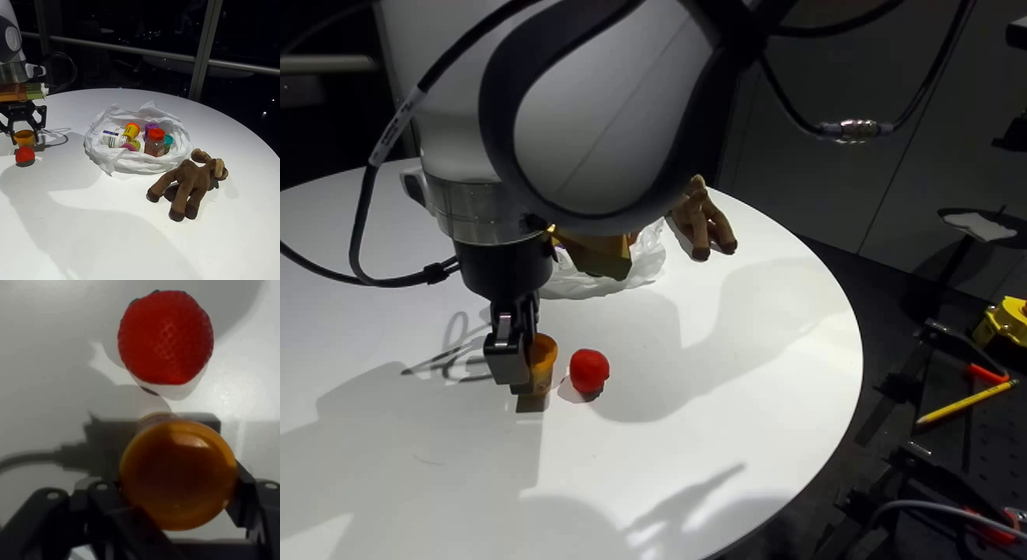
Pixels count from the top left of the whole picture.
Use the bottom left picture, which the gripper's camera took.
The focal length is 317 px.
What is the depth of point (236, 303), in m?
0.171
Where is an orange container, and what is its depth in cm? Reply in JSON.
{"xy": [177, 472], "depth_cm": 14.5}
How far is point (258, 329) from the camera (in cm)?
17.4
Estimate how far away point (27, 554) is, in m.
0.089
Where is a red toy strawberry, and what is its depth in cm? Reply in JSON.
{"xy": [166, 338], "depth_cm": 13.3}
